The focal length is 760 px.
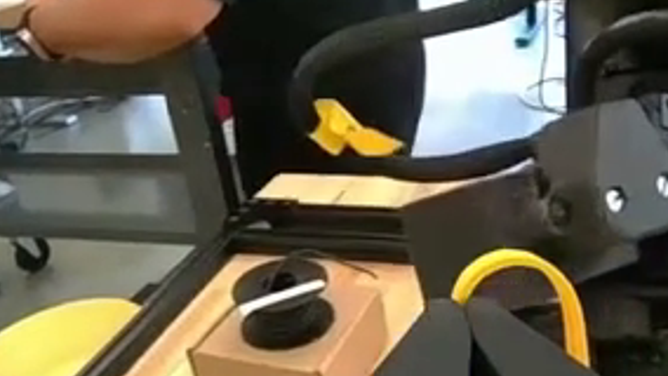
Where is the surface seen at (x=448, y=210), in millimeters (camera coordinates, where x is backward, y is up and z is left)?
(-190, -6, -29)

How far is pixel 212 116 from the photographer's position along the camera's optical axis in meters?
1.403

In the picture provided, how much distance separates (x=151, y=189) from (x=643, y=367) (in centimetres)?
206.0

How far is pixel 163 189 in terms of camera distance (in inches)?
85.21

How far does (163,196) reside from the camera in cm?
210.0

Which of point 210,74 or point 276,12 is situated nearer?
point 276,12

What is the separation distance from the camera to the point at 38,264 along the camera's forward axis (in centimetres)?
262.2

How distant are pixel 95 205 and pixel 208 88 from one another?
2.920 ft

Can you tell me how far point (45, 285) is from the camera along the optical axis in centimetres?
249.6

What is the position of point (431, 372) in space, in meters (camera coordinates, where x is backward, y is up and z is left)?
(-0.078, -0.019, -0.010)

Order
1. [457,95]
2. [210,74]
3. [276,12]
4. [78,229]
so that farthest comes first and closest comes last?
[457,95] > [78,229] > [210,74] > [276,12]

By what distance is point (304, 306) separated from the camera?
54.0cm

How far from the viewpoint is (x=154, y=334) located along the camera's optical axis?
64.7cm

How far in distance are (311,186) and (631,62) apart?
2.227ft

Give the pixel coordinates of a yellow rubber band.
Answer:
[523, 285]

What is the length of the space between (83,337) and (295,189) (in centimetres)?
27.2

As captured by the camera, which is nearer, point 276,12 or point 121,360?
point 121,360

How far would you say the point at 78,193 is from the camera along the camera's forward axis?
2.246m
